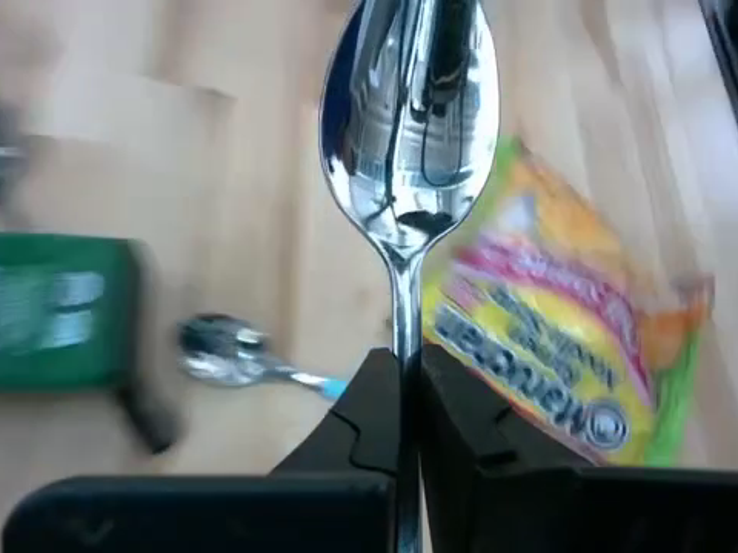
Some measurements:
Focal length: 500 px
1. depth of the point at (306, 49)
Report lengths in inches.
It's roughly 11.5 in from the lens.
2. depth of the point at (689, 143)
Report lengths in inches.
It's roughly 14.0 in from the lens.
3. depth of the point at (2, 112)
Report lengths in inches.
It's roughly 9.0 in from the lens.
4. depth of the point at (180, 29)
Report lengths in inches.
It's roughly 10.8 in from the lens.
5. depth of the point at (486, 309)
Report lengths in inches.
It's roughly 8.7 in from the lens.
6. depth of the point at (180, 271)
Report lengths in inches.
It's roughly 8.9 in from the lens.
